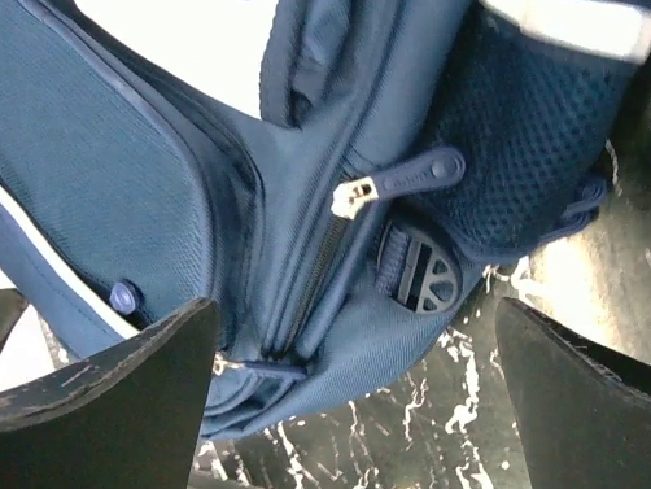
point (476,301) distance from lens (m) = 0.230
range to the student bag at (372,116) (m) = 0.147
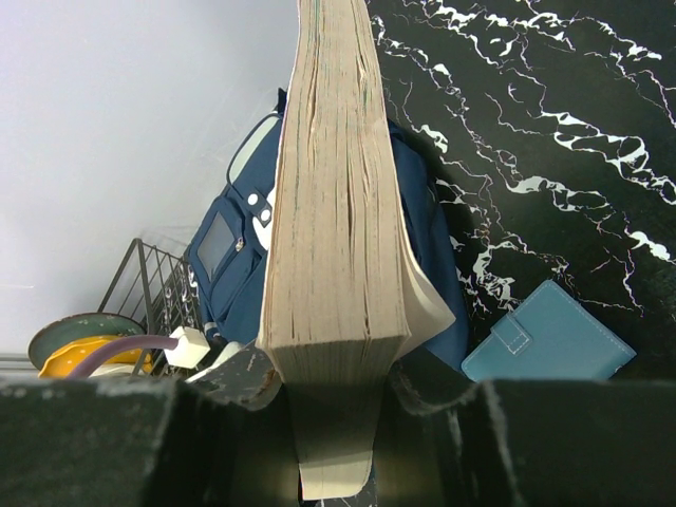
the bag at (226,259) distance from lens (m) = 0.538
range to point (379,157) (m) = 0.090
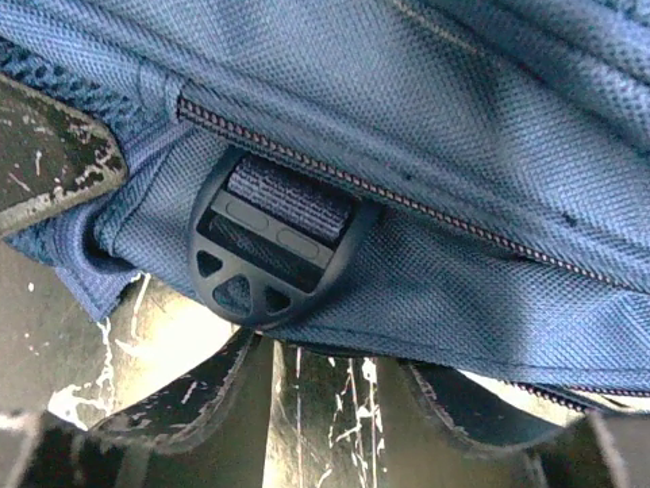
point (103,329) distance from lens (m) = 0.167
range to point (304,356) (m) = 0.161
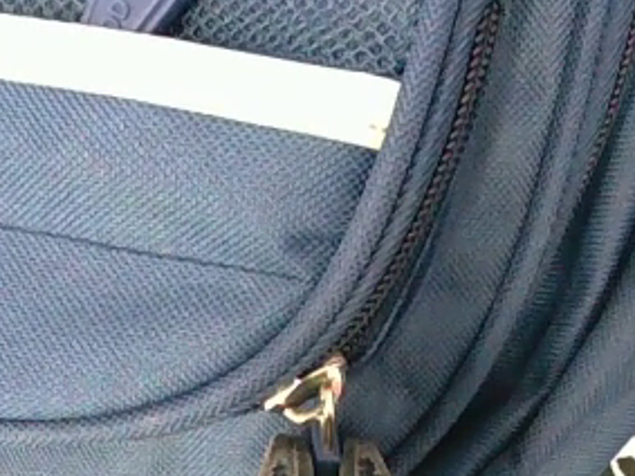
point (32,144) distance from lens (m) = 0.128
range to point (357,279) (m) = 0.119
